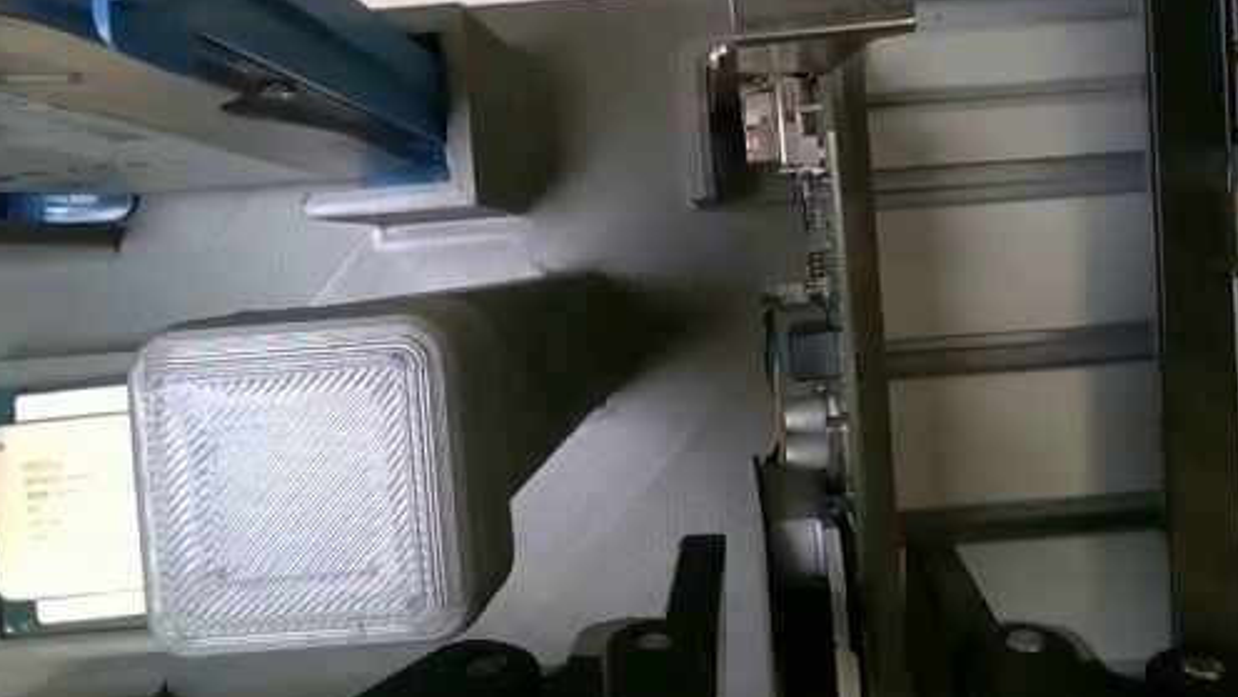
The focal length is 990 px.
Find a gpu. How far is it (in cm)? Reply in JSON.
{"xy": [857, 328], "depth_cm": 14.3}
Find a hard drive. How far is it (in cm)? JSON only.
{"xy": [98, 78], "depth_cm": 11.2}
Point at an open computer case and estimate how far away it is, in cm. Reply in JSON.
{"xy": [1184, 156], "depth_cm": 20.8}
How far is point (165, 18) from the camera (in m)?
0.10
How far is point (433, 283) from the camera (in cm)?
22.0
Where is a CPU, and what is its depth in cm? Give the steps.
Location: (63, 503)
Endpoints: (52, 392), (71, 628)
Size in pixels = √((71 − 52)² + (628 − 392)²) = 237 px
Real size ≈ 5.0 cm
Distance = focal length × real size ÷ size in pixels = 990 × 5.0 ÷ 237 = 20.9 cm
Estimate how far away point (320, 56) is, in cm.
13.1
